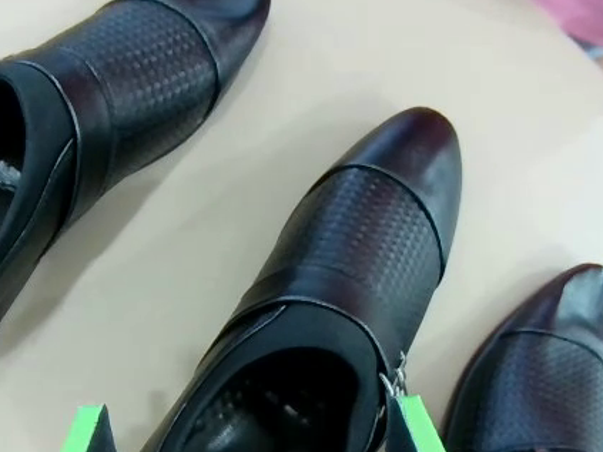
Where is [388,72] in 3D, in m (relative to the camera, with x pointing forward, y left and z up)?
(0.314, -0.056, 0.097)

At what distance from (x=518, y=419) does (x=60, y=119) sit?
0.251 metres

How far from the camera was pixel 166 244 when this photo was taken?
256 millimetres

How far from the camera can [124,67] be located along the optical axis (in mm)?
203

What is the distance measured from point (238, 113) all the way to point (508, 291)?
193 millimetres

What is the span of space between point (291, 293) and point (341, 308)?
19 mm

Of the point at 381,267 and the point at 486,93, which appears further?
the point at 486,93

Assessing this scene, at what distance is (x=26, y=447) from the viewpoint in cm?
21.5

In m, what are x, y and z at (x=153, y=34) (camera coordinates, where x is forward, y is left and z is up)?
(0.224, 0.067, 0.091)

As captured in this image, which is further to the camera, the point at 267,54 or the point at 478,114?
the point at 478,114

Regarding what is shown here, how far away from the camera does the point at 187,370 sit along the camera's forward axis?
9.66 inches

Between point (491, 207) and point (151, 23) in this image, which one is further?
point (491, 207)

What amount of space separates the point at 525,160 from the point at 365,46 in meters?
0.130

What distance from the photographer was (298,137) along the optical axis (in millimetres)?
288

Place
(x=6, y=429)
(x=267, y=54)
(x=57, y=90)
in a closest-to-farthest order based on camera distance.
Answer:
(x=57, y=90) < (x=6, y=429) < (x=267, y=54)

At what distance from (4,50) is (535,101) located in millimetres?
351

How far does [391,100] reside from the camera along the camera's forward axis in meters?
0.309

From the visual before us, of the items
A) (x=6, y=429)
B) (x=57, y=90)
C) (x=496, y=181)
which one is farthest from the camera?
(x=496, y=181)

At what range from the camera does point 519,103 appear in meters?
0.339

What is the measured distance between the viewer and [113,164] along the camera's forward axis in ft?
0.648

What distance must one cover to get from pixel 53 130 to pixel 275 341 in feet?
0.351

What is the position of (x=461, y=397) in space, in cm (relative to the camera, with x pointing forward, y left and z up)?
(27.4, -9.2, -9.5)

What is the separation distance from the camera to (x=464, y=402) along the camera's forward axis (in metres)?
0.268
